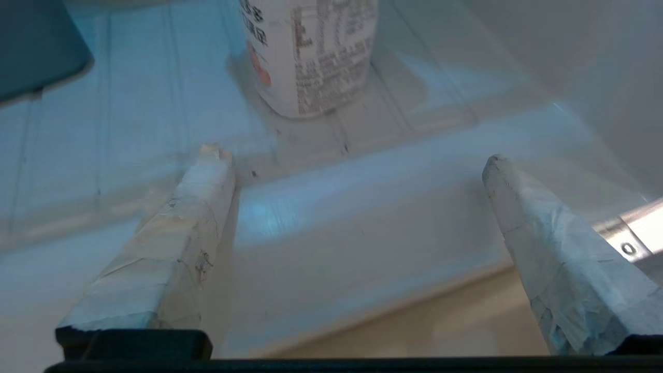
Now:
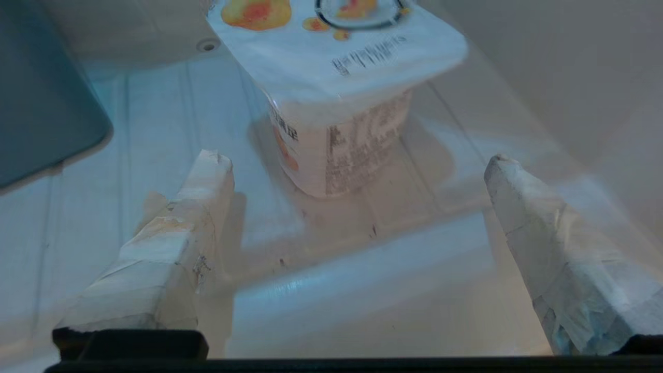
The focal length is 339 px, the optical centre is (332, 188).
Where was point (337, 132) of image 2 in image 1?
[303, 29]
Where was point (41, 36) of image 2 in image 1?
out of view
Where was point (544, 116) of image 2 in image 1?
[513, 41]
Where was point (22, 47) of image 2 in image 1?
out of view
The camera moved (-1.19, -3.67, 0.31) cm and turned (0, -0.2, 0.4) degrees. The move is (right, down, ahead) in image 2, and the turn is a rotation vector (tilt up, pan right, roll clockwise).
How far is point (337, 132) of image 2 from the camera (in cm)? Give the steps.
In image 1: (303, 29)
Lens distortion: small
Corrected for the turn = (303, 29) rotated by (0, 0.2, -0.4) degrees = (303, 29)
Disparity in y = 29 − 132 = -103 px
Pixels from centre = 29 − 188 = -159 px
Depth = (focal length × move down − pixels from centre × move ahead) / disparity = (339 × (-3.67) − (-159) × 0.31) / (-103) = (-1244.13 − (-49.29)) / (-103) = -1194.84 / (-103) = 11.6 cm
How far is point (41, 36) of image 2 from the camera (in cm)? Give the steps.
In image 1: out of view, so can't triangulate
Depth ≈ 12.1 cm
